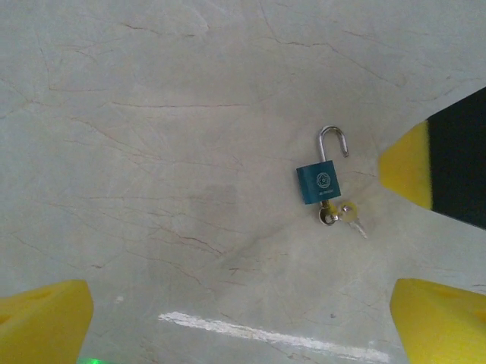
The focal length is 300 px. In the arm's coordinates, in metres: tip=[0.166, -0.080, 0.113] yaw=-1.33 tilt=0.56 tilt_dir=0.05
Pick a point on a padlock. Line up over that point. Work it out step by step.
Padlock: at (317, 178)
Spot straight below the gripper: (222, 252)
Gap right in the picture ≈ 0.060 m
Gap up in the picture ≈ 0.046 m
Picture right, in the arm's axes = (cos(yaw), sin(yaw)) = (cos(-1.33), sin(-1.33)) = (0.238, -0.971)
Picture up, in the arm's axes = (-sin(yaw), cos(yaw)) = (0.971, 0.238)
Move = gap right × picture right + gap up × picture up = 0.060 × (0.238, -0.971) + 0.046 × (0.971, 0.238) = (0.059, -0.047) m
Goal = tip + move = (0.166, -0.080) + (0.059, -0.047) = (0.225, -0.127) m
Length of the move = √(0.059² + (-0.047)²) = 0.075 m
Lined up to begin with (within 0.02 m)? 0.075 ≥ 0.02, so no
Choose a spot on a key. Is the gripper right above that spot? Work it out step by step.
Key: at (348, 210)
Spot straight below the gripper: (222, 252)
Gap right in the picture ≈ 0.085 m
Gap up in the picture ≈ 0.027 m
Picture right, in the arm's axes = (cos(yaw), sin(yaw)) = (cos(-1.33), sin(-1.33)) = (0.238, -0.971)
Picture up, in the arm's axes = (-sin(yaw), cos(yaw)) = (0.971, 0.238)
Move = gap right × picture right + gap up × picture up = 0.085 × (0.238, -0.971) + 0.027 × (0.971, 0.238) = (0.046, -0.076) m
Goal = tip + move = (0.166, -0.080) + (0.046, -0.076) = (0.212, -0.156) m
Length of the move = √(0.046² + (-0.076)²) = 0.089 m
Lined up (within 0.02 m)? 0.089 ≥ 0.02, so no
